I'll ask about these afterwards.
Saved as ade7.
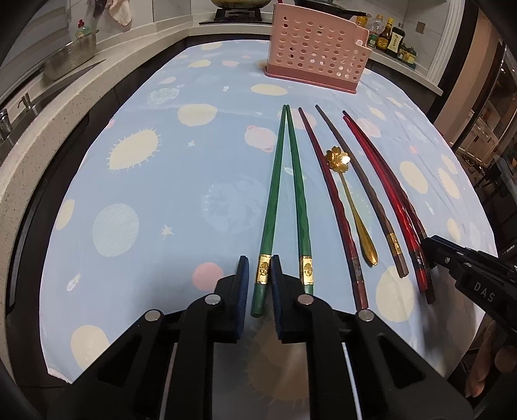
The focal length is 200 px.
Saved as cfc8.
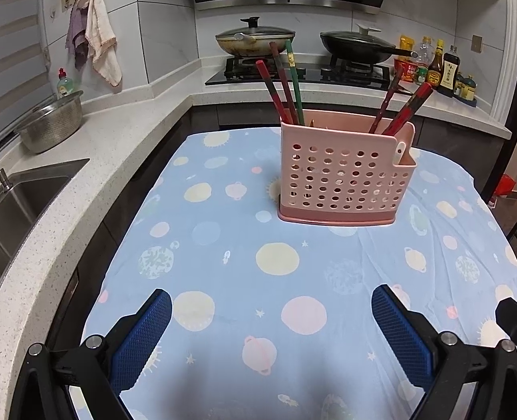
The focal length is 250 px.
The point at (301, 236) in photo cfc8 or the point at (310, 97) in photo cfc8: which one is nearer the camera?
The point at (301, 236) in photo cfc8

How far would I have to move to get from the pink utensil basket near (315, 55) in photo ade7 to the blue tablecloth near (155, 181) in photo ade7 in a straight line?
31.7 cm

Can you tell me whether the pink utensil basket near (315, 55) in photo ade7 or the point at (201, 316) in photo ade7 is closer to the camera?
The point at (201, 316) in photo ade7

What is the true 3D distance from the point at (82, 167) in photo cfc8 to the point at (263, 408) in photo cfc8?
49.8 cm

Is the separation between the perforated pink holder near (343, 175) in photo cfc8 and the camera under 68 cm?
Yes

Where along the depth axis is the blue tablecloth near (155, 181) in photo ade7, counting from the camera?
15.4 cm

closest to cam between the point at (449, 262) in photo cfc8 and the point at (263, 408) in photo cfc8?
The point at (263, 408) in photo cfc8

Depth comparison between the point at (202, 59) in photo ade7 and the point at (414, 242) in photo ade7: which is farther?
The point at (202, 59) in photo ade7

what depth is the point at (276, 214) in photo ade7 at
14.7 cm

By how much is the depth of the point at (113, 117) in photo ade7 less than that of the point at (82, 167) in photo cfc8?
18.7 cm

